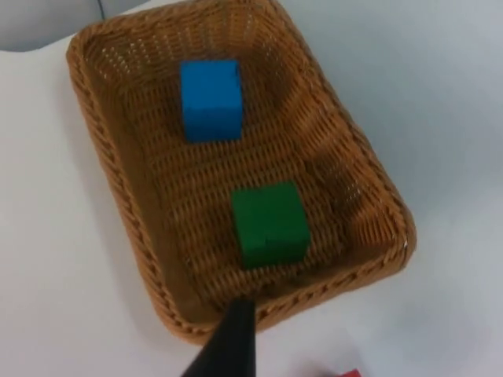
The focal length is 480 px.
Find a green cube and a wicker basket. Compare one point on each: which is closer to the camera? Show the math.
Green cube: at (269, 215), depth ≈ 35.1 cm
Wicker basket: at (171, 184), depth ≈ 41.4 cm
Comparison: 35.1 < 41.4
Answer: green cube
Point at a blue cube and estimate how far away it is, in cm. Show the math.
Position in the image: (212, 100)
Opposite edges: (210, 60), (213, 141)
Apparent span = √((213 − 210)² + (141 − 60)²) = 81 px
Physical span ≈ 6.8 cm
Depth = focal length × physical span / apparent span = 480 × 6.8 / 81 = 40.3 cm
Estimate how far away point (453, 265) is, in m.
0.413
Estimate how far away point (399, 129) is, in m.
0.470
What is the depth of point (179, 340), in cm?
37.0
